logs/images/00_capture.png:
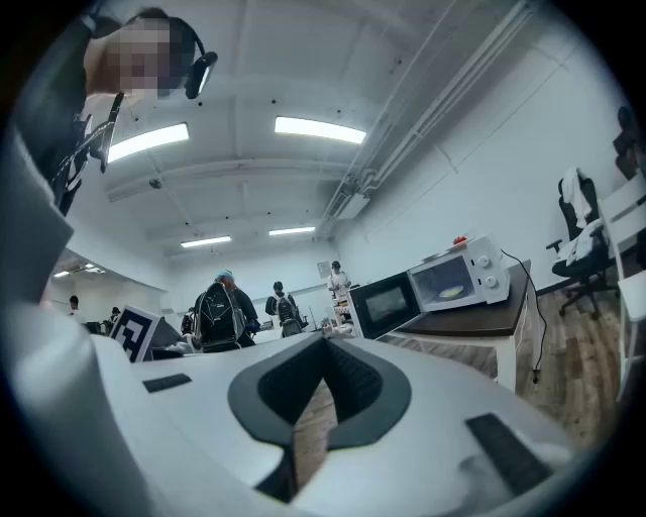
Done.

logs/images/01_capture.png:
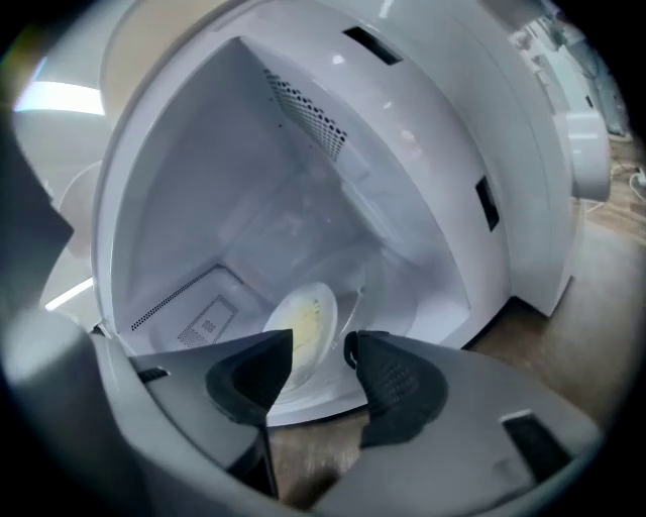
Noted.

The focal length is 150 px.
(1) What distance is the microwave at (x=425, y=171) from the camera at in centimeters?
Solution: around 4 cm
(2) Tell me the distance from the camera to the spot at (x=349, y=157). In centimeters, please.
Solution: around 7 cm
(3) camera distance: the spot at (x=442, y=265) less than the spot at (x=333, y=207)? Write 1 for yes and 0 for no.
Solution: 1
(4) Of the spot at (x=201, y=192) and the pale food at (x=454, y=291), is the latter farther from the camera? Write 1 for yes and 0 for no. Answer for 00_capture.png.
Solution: 0
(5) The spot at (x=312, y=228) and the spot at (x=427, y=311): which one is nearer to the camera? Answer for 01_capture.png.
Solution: the spot at (x=427, y=311)
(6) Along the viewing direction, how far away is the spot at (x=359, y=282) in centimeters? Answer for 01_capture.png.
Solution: around 16 cm
